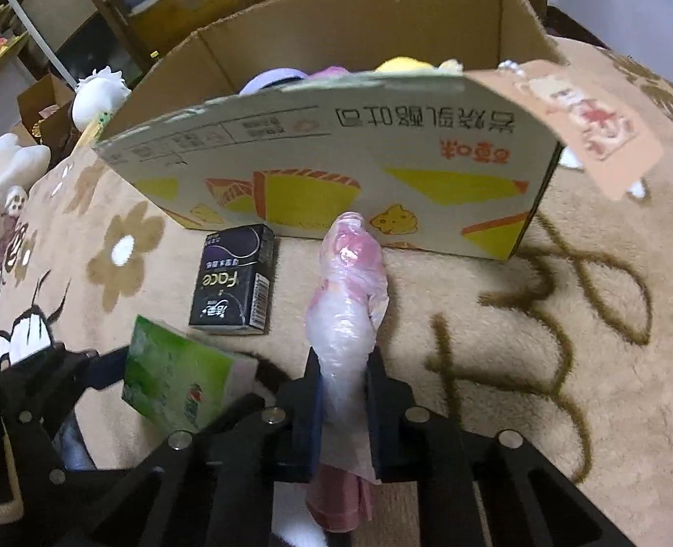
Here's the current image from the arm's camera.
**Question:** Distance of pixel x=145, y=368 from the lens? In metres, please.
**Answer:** around 0.129 metres

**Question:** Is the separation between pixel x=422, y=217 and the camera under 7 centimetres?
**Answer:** no

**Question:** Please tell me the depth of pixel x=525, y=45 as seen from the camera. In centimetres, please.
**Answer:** around 9.5 centimetres

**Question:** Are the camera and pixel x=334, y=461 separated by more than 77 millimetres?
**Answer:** yes

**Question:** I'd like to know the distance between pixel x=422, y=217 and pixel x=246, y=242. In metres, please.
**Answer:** around 0.101 metres

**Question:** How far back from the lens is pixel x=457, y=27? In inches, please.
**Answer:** around 5.6 inches

